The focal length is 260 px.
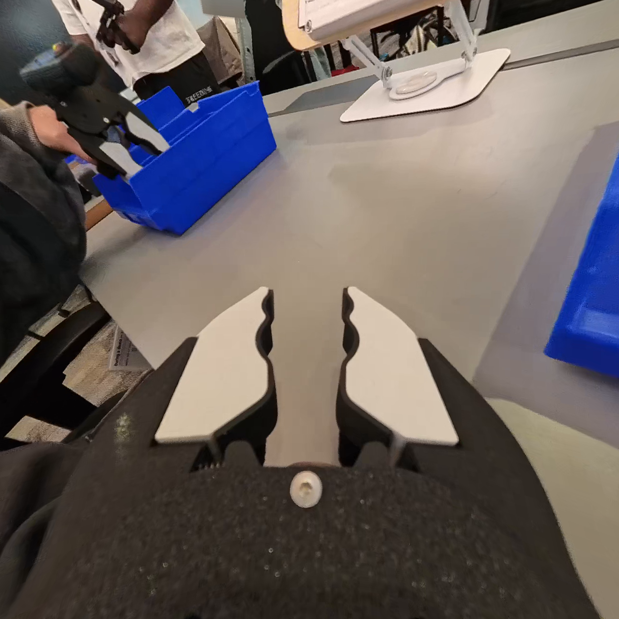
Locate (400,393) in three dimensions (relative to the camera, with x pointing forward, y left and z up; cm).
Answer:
(7.3, -2.6, -2.4)

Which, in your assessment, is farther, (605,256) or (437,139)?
(437,139)

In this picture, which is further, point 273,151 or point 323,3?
point 273,151

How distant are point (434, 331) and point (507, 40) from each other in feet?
1.834

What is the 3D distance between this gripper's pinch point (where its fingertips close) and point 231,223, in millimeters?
304

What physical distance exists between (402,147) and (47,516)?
51.2 centimetres

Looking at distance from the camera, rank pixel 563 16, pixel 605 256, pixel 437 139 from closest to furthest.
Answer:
pixel 605 256 → pixel 437 139 → pixel 563 16

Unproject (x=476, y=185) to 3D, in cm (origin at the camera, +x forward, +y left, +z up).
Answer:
(25.0, -16.1, 12.0)

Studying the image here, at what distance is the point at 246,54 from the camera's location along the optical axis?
5.040ft

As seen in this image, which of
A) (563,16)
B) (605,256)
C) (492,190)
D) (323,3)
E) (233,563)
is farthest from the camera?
(563,16)

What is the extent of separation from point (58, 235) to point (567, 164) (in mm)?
654

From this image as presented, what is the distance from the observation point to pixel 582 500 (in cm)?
11.3

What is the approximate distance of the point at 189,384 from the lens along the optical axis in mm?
74

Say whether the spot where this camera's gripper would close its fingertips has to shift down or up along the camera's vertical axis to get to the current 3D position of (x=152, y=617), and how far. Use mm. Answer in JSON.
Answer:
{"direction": "down", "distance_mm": 52}

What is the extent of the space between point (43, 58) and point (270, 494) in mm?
483

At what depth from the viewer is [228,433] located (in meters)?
0.063

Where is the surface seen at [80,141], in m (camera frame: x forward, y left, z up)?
(0.345, 0.304, 0.224)

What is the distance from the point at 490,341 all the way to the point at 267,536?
6.76 inches

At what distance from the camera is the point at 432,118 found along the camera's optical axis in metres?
0.358

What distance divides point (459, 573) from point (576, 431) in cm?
13.8

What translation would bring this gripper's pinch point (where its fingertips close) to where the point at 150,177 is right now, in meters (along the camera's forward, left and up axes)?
(0.225, 0.225, 0.178)

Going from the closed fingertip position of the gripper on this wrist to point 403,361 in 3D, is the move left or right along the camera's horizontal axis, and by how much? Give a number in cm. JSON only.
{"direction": "right", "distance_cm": 3.1}

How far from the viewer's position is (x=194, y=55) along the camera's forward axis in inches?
42.31

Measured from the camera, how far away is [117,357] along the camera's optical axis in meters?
0.699

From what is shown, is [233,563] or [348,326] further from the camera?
[348,326]

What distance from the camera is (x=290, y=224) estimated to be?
1.084ft

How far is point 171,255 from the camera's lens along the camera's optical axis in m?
0.404
